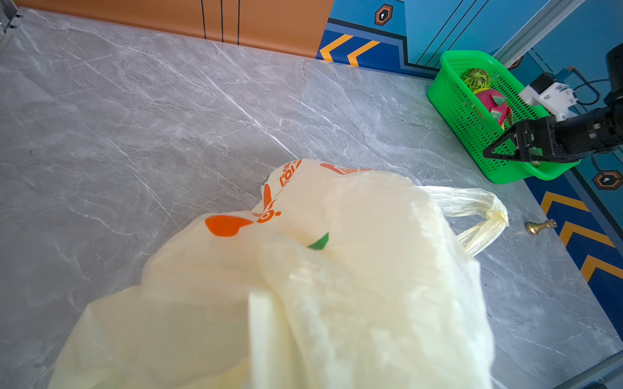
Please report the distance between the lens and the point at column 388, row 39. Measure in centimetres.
about 58.7 cm
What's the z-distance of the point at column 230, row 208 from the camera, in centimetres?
about 34.0 cm
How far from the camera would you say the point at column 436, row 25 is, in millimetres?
about 578 mm
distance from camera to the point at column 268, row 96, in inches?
about 18.1 in
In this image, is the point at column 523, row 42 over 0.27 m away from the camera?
yep
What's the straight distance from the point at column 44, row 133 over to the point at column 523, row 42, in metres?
about 1.108 m
